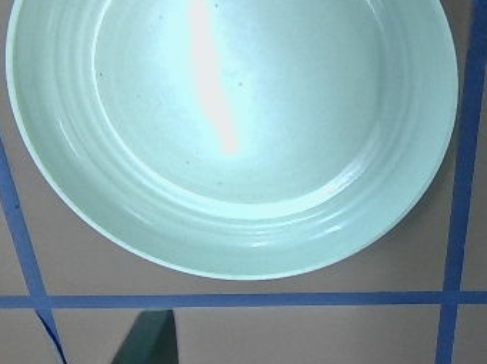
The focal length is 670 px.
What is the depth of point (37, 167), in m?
0.338
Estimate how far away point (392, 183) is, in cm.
32.3
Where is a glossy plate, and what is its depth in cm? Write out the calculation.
Location: (233, 64)
Endpoints: (7, 72), (456, 72)
Apparent span = 456 - 7 = 449 px
True span ≈ 19.2 cm
Depth = focal length × true span / apparent span = 670 × 19.2 / 449 = 28.7 cm
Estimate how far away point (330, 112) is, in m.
0.316
